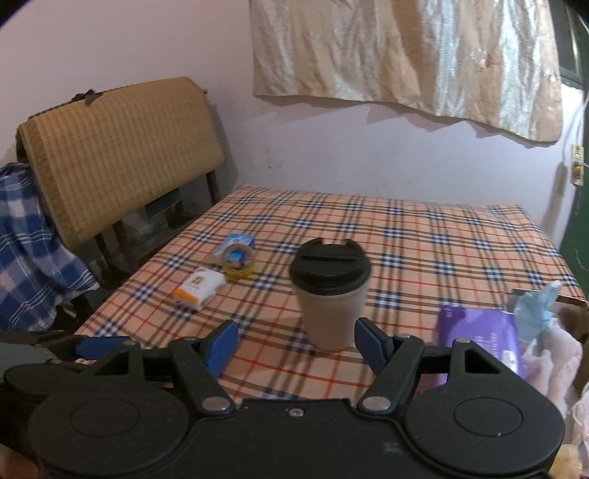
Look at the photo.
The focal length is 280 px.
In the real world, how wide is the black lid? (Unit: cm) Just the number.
7.8
